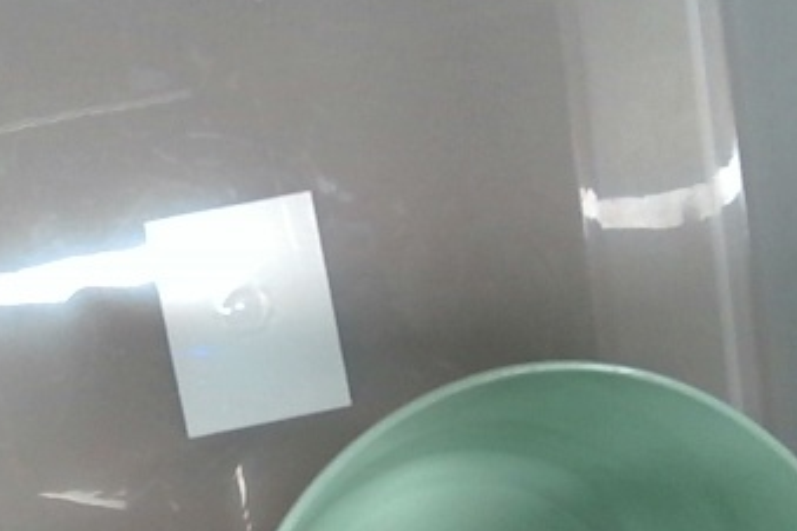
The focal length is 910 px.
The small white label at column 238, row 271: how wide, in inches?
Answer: ~1.4 inches.
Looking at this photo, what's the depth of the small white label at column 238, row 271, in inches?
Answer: ~7.6 inches.
